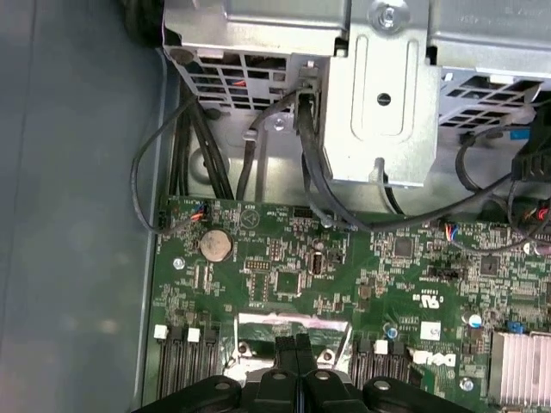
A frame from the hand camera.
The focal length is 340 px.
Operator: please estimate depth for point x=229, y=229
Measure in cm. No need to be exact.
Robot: Roughly 22 centimetres.
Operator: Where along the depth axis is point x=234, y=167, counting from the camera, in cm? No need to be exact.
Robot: The depth is 24 centimetres.
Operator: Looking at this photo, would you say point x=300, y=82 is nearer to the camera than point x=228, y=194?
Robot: Yes.
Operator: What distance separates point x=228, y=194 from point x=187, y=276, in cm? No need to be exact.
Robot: Straight line: 6 centimetres.
